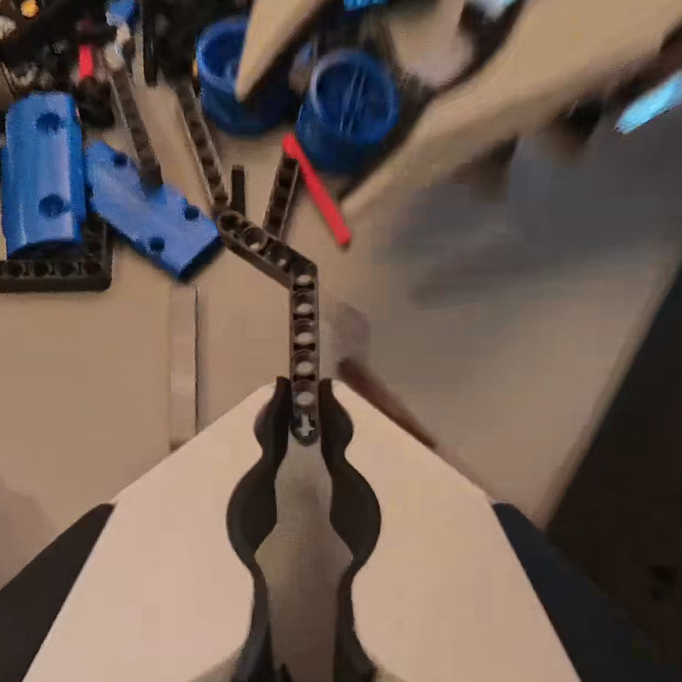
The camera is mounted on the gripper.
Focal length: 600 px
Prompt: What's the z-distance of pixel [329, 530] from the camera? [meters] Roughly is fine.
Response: 0.17

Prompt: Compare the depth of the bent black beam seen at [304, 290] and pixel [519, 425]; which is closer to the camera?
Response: bent black beam seen at [304, 290]

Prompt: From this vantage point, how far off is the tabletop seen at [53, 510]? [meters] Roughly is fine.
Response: 0.16

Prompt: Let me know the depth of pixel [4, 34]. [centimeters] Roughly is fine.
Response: 23

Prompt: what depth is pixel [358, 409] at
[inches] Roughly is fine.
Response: 5

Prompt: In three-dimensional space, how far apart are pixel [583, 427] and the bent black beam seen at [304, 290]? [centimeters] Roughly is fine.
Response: 10

